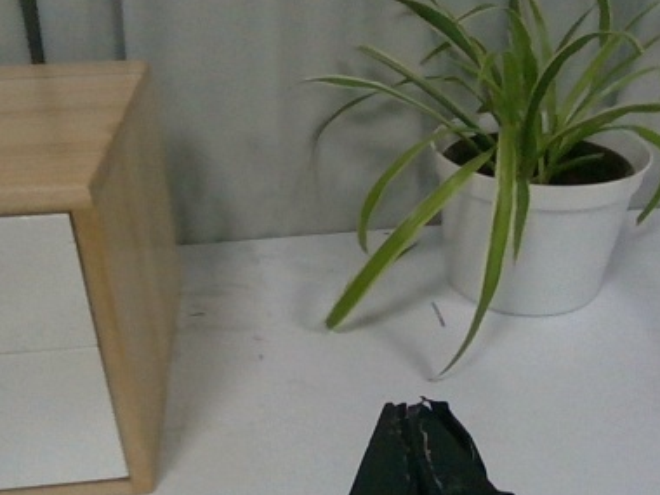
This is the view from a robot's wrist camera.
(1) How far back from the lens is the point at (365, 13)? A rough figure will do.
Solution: About 61 cm.
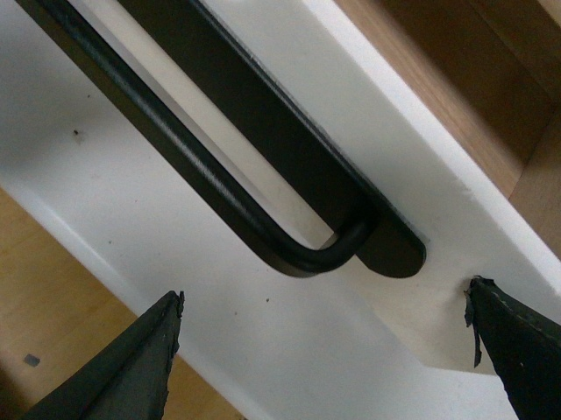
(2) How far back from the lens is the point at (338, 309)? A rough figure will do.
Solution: About 29 cm.
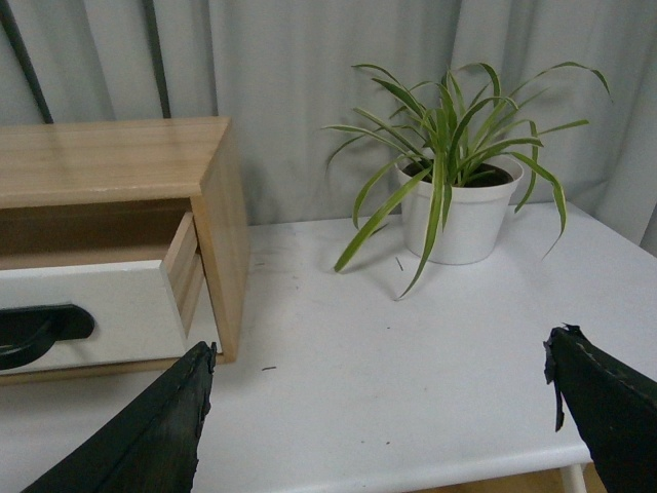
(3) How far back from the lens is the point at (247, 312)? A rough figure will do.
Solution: About 53 cm.
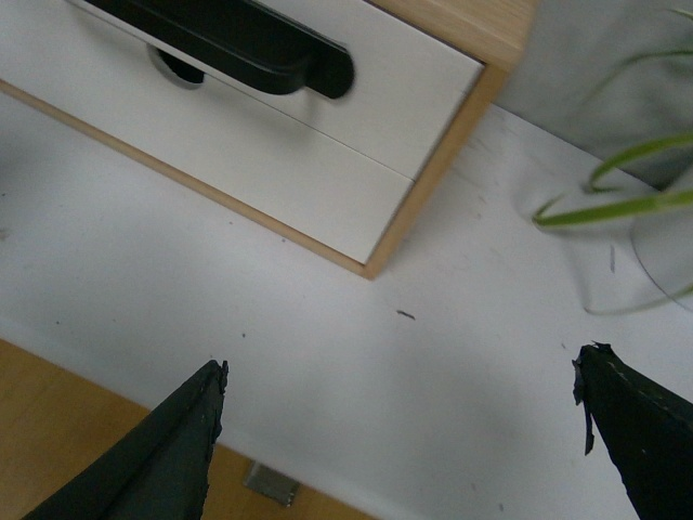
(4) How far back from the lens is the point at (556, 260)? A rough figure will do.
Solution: About 44 cm.
